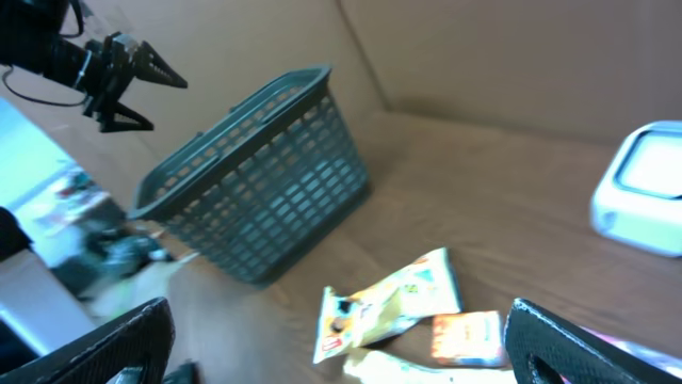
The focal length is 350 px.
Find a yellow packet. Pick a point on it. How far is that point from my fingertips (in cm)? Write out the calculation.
Where the fingertips would meet: pixel (337, 317), depth ≈ 9.5 cm
Yellow packet: pixel (363, 318), depth ≈ 45.4 cm
Forward = object depth − fingertip depth = 45.4 − 9.5 = 35.9 cm
Right of the fingertips ≈ 3.4 cm
Down from the fingertips ≈ 13.3 cm
Distance = √(forward² + right² + down²) = √(35.9² + 3.4² + 13.3²) = 38.4 cm
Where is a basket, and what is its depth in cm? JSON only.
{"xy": [259, 186], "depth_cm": 60.1}
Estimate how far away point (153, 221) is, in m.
0.543
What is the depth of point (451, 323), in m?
0.406
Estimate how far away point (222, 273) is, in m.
0.819
